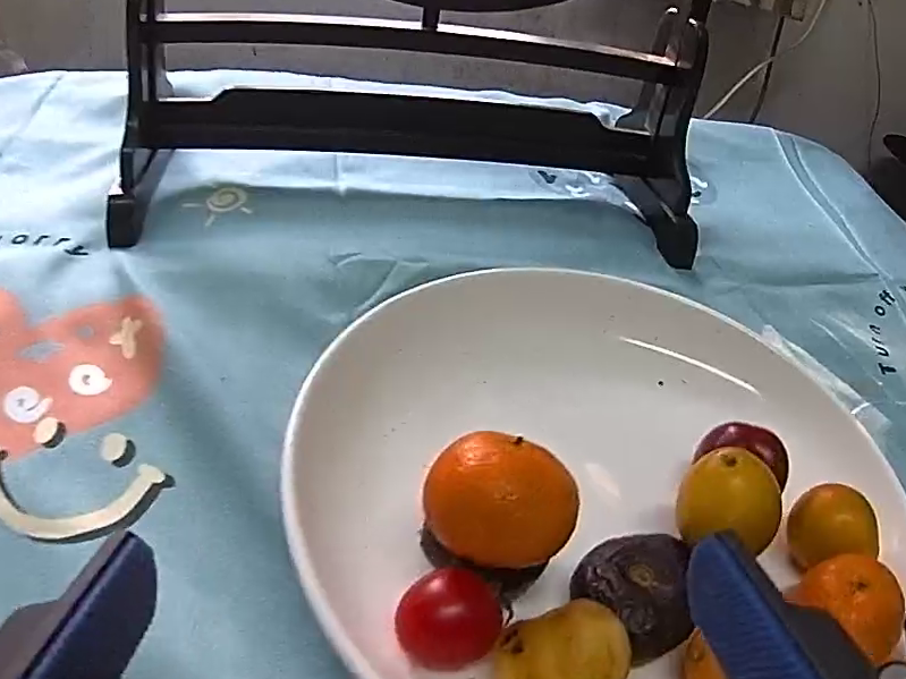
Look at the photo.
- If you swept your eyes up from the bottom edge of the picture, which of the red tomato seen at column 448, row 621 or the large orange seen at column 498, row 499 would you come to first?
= the red tomato
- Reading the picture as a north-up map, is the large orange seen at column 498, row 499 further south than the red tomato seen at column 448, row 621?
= no
